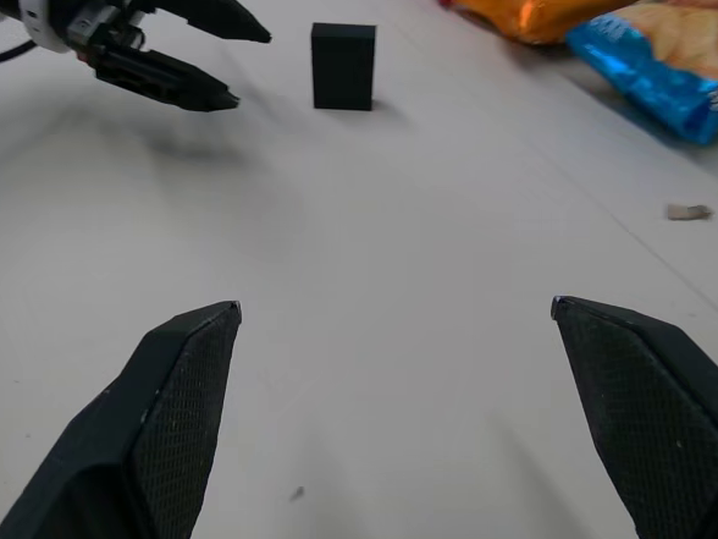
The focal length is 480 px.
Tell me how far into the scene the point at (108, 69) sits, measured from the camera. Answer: 26.6 cm
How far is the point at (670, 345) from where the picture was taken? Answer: 7.3 cm
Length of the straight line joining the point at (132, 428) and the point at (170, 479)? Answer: 1.1 cm
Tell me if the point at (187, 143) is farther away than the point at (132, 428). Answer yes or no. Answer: yes
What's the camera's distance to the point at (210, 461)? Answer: 8.3 cm
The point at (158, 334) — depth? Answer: 7.7 cm
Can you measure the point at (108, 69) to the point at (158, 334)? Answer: 25.1 cm
